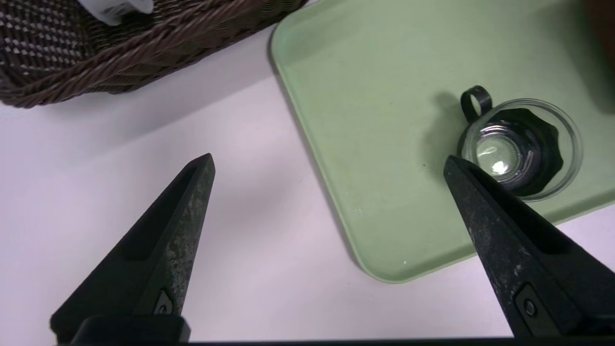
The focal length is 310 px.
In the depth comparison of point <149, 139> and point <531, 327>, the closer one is point <531, 327>.
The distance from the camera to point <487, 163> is 271 millimeters.
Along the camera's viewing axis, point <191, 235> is 97 millimeters out.
